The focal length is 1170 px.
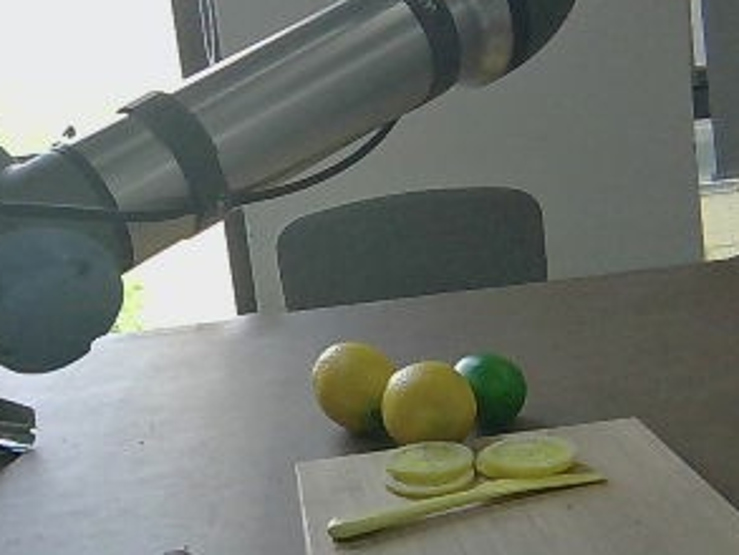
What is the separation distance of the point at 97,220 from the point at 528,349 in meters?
0.621

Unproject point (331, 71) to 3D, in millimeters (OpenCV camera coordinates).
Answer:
(-19, -105, 600)

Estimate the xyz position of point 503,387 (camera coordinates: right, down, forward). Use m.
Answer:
(0.098, 0.082, 0.890)

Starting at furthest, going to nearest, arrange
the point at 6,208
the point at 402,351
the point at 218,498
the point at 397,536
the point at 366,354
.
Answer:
the point at 402,351
the point at 366,354
the point at 218,498
the point at 397,536
the point at 6,208

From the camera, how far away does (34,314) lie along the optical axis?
548mm

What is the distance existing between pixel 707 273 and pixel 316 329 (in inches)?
16.41

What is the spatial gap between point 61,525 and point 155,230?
315 mm

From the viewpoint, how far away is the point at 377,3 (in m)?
0.622

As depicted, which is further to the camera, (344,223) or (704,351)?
(344,223)

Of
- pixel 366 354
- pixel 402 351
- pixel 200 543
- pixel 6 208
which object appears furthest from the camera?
pixel 402 351

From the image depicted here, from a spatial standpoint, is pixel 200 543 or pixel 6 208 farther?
pixel 200 543

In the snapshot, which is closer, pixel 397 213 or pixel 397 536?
pixel 397 536

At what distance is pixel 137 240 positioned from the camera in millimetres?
570

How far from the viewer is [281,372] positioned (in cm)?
111.3

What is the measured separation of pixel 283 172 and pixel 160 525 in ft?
0.958

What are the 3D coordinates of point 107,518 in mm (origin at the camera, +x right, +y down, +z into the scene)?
(-182, 168, 801)

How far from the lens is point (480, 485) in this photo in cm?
74.6

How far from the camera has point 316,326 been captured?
4.197 ft

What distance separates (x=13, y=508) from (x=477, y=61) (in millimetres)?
465

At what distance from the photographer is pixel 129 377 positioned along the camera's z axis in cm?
117.1

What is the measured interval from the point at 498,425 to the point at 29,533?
35.2 centimetres

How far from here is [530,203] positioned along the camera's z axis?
1.965 metres

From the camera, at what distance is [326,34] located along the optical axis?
0.607 metres
